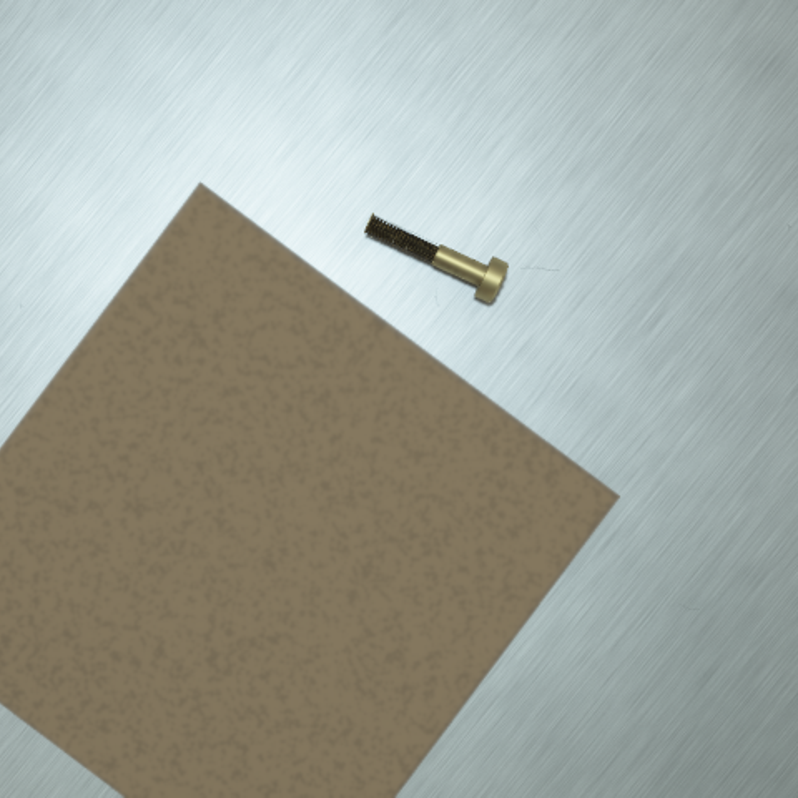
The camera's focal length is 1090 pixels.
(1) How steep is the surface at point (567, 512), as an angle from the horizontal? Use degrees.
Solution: about 0°
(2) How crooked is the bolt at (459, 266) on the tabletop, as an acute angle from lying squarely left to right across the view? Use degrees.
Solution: about 25°
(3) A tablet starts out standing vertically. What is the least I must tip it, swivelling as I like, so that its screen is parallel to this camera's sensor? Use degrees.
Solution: about 87°
